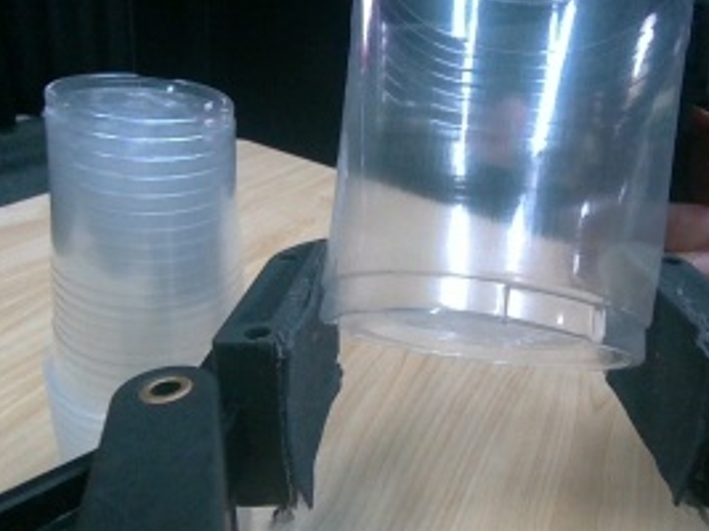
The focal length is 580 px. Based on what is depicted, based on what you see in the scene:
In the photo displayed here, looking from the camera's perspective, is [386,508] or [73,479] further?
[386,508]

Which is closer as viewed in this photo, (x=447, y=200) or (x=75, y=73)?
(x=447, y=200)

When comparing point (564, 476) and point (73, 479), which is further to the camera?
point (564, 476)

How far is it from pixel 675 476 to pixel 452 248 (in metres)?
0.05

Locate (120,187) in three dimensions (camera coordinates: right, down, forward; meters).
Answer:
(-0.063, -0.021, 0.165)

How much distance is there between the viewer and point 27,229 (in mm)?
466

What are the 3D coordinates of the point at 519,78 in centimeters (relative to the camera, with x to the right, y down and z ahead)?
(2.1, -2.4, 7.3)

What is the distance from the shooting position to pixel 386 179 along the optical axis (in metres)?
0.08

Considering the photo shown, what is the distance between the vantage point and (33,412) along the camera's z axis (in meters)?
0.31

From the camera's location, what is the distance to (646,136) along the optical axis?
0.07 metres

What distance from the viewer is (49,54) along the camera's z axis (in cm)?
225.7

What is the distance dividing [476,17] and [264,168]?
1.903ft

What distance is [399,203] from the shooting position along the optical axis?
0.08 m

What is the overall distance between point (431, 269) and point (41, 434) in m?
0.28

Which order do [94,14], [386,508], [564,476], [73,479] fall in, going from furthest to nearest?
1. [94,14]
2. [564,476]
3. [386,508]
4. [73,479]

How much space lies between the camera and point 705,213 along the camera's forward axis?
0.615 ft

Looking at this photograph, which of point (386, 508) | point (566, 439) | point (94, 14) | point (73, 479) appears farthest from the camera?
point (94, 14)

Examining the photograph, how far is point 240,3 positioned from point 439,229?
133.0cm

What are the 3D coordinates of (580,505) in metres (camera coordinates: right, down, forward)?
(0.117, 0.125, 0.286)

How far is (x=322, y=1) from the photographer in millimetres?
1141

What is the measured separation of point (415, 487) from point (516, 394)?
10.5 cm

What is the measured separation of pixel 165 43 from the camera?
1453 mm

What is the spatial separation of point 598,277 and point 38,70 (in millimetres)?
2564
